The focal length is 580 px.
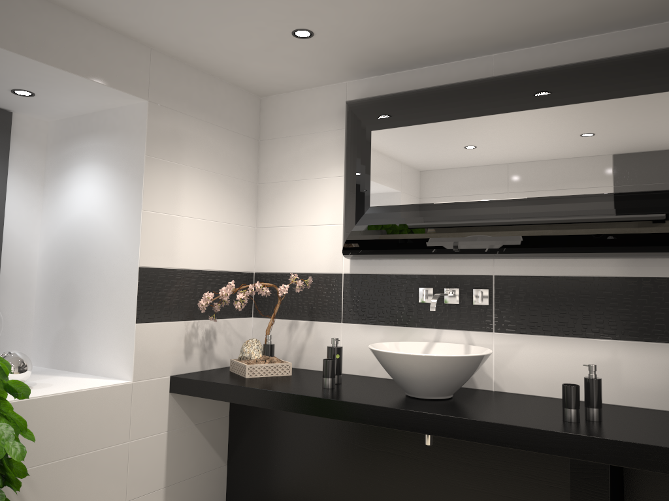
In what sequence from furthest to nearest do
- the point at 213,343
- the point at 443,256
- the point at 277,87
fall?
the point at 277,87, the point at 213,343, the point at 443,256

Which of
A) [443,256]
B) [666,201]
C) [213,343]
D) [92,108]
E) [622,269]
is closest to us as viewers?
[666,201]

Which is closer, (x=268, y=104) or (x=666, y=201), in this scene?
(x=666, y=201)

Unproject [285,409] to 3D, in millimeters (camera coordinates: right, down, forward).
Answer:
(-223, 807, 2615)

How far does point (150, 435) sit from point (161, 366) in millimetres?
334

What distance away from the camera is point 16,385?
78.9 inches

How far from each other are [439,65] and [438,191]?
30.7 inches

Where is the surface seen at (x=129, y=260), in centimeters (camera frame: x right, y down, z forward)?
(-102, 15, 289)

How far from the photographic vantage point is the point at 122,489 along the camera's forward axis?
2737mm

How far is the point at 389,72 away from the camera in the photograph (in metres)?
3.24

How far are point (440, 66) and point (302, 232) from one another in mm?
1224

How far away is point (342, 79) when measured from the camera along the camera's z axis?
3356 mm

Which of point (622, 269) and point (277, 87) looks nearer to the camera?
point (622, 269)

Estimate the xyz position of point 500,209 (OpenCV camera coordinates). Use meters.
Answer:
(0.75, -0.10, 2.60)

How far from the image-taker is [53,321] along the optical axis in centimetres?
317

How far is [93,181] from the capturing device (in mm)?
3101

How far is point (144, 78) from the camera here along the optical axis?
2.92 m

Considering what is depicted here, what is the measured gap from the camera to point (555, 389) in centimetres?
265

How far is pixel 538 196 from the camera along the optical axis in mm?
2513

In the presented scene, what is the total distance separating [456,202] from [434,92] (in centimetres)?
58

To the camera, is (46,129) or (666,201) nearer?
(666,201)

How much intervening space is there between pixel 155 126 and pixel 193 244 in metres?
0.66

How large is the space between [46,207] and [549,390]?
9.34 ft
